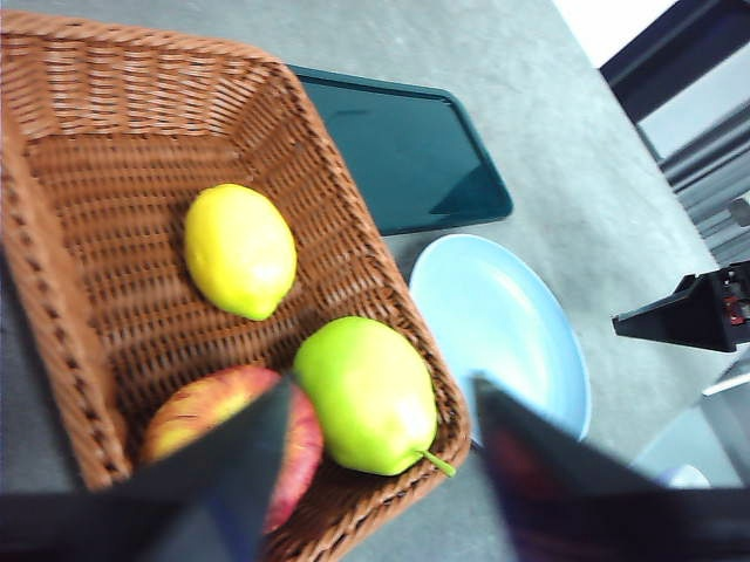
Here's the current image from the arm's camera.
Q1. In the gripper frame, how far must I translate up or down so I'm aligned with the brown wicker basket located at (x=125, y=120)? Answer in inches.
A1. up by 2.0 inches

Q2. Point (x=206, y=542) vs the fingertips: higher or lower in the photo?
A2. lower

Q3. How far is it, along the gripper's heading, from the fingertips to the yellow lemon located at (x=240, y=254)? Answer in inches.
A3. 5.8 inches

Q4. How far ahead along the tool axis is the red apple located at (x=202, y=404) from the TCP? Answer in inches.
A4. 2.7 inches

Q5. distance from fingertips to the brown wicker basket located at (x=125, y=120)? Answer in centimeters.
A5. 27.5 centimeters

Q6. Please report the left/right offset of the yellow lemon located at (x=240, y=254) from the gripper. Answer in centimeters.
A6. left by 7.3 centimeters

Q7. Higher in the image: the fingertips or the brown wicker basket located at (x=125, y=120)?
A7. the brown wicker basket located at (x=125, y=120)

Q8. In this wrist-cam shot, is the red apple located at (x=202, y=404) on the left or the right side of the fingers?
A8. left

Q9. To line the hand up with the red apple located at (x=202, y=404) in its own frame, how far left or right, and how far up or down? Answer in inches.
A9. left by 2.8 inches and down by 1.9 inches

